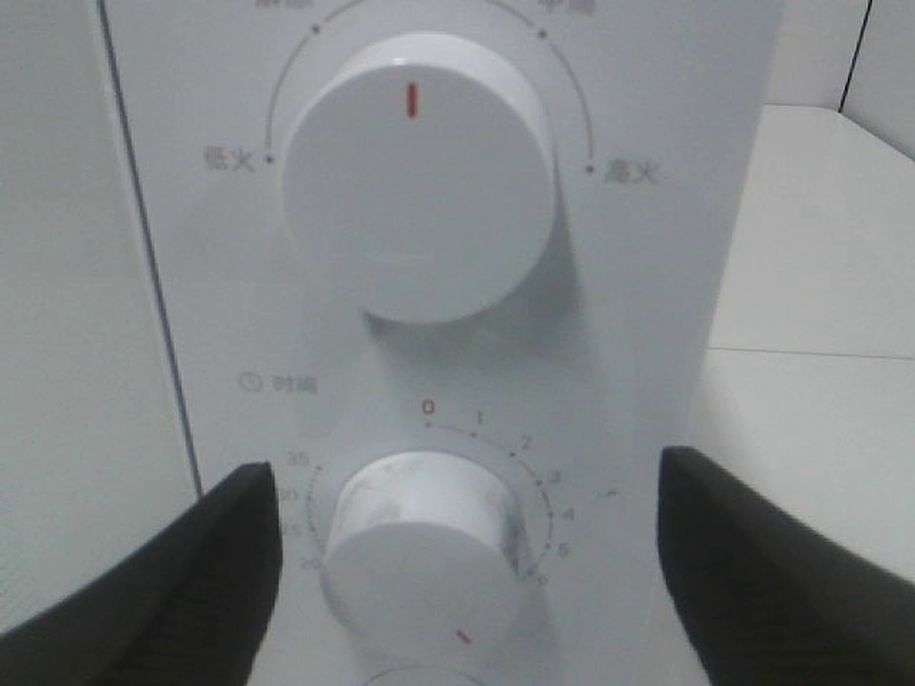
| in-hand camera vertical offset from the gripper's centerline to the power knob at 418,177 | 56 millimetres up |
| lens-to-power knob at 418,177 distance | 91 millimetres |
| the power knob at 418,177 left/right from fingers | 6 millimetres left |
